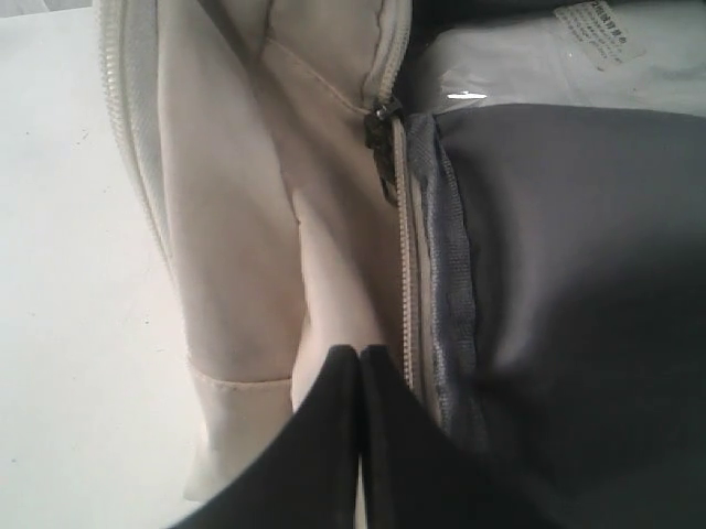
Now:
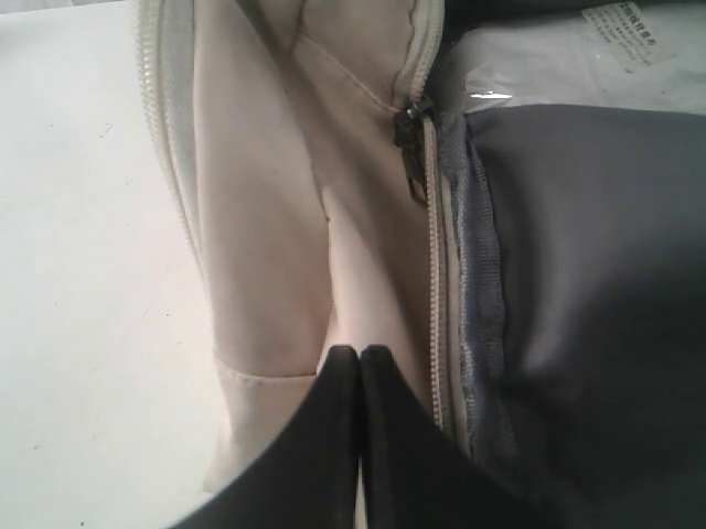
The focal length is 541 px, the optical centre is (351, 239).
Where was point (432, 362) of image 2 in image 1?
[406, 362]
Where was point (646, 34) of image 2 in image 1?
[617, 32]
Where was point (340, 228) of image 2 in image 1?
[311, 232]
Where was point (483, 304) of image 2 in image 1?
[454, 303]
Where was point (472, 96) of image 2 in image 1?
[449, 96]
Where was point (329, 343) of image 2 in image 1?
[307, 346]
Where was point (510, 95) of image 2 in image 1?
[485, 95]
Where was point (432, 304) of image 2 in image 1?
[404, 305]
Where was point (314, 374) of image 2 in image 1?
[291, 377]
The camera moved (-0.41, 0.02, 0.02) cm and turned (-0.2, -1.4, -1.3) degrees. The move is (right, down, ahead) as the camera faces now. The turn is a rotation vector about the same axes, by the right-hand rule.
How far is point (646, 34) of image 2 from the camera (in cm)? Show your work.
Match in image 1: (617, 32)
Lens distortion: small
Corrected for the turn = (617, 32) rotated by (0.2, 1.4, 1.3) degrees = (639, 34)
Disparity in x = 639 - 646 = -7 px, too small to triangulate
Depth by eye ≈ 30.6 cm
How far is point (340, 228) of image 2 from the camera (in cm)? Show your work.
Match in image 1: (311, 232)
Lens distortion: small
Corrected for the turn = (311, 232) rotated by (0.2, 1.4, 1.3) degrees = (324, 229)
Disparity in x = 324 - 340 = -16 px
Pixels from centre = 324 - 351 = -27 px
Depth = (focal length * move right - pixels from centre * move ahead) / disparity = (541 * (-0.41) - (-27) * 0.02) / (-16) = (-221.81 - (-0.54)) / (-16) = -221.27 / (-16) = 13.8 cm
